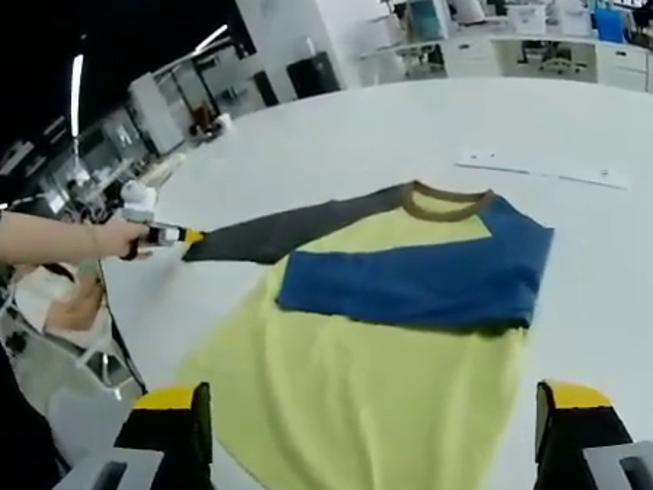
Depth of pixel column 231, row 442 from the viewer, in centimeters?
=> Around 26.6 cm
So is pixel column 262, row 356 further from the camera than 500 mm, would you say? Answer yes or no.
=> No
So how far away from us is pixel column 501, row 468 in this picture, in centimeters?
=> Around 15.7 cm
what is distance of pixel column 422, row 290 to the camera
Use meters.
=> Around 0.315 m
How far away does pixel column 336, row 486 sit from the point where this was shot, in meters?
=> Around 0.195 m
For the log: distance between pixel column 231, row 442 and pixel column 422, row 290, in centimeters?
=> Around 26.5 cm
